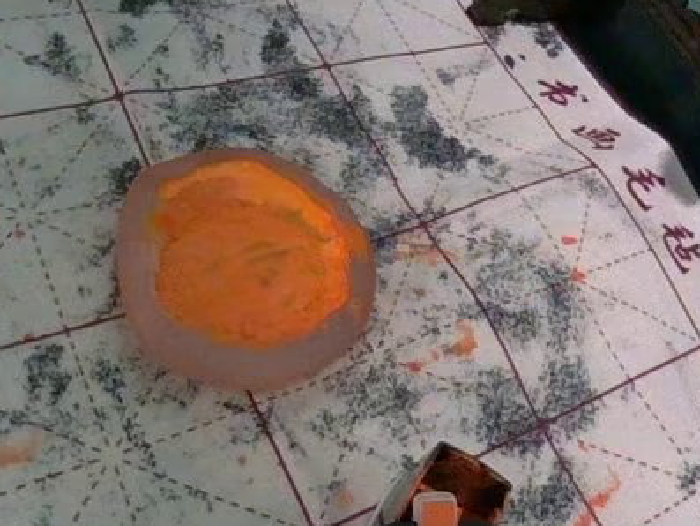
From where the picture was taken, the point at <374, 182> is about 31.1 centimetres away.
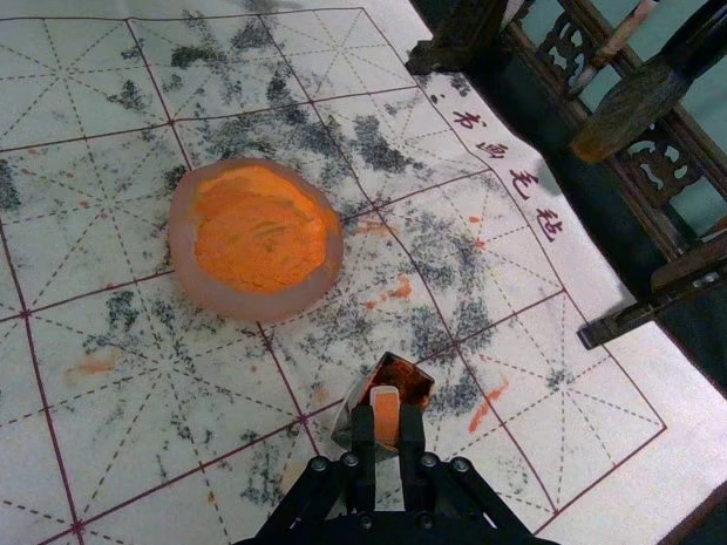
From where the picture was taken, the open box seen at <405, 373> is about 19.1 centimetres away.
